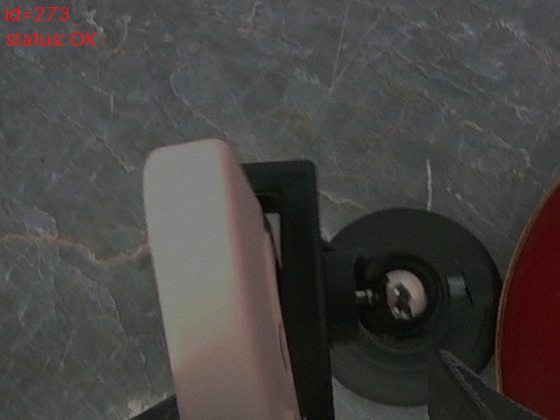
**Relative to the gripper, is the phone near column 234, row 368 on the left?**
Yes.

